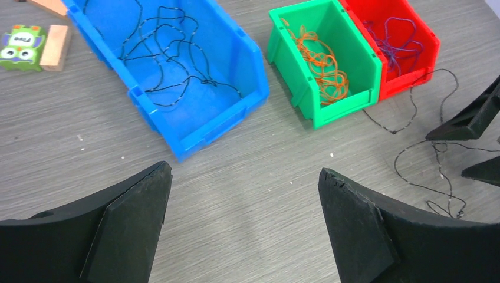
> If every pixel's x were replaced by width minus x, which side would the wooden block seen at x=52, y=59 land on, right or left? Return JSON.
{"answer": "right"}
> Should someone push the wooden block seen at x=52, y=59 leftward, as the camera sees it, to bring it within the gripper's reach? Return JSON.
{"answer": "no"}
